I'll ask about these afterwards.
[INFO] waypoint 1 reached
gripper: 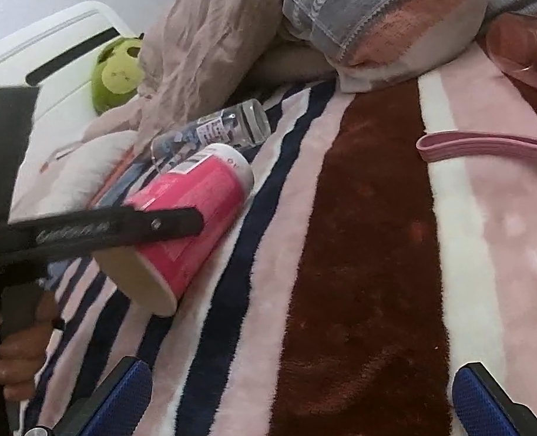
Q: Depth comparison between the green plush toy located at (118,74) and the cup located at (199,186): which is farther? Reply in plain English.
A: It would be the green plush toy.
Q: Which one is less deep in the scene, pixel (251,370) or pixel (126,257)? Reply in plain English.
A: I'd say pixel (251,370).
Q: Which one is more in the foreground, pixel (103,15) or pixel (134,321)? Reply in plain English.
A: Pretty sure it's pixel (134,321).
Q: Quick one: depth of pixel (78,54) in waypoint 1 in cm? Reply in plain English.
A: Estimated at 113.9 cm.
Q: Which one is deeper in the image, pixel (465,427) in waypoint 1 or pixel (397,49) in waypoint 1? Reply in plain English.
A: pixel (397,49) in waypoint 1
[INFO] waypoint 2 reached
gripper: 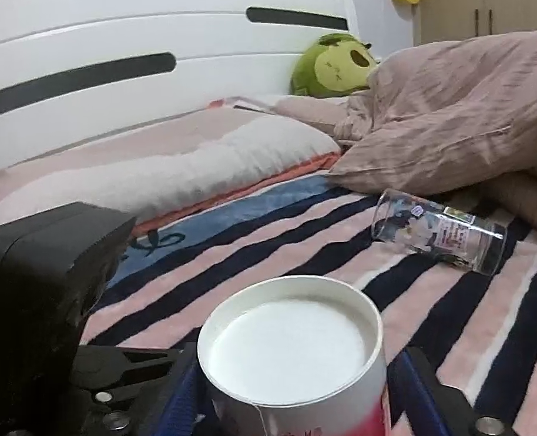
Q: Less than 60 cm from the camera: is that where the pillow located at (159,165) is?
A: yes
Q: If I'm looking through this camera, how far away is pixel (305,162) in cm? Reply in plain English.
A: About 65.9 cm from the camera.
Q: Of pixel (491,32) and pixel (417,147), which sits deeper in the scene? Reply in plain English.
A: Pixel (491,32) is deeper.
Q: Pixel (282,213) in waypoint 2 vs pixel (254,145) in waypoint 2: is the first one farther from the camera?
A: no
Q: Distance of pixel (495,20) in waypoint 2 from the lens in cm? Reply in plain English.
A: 148.3 cm, roughly.
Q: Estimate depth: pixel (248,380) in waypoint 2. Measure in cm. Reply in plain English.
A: 9.3 cm.
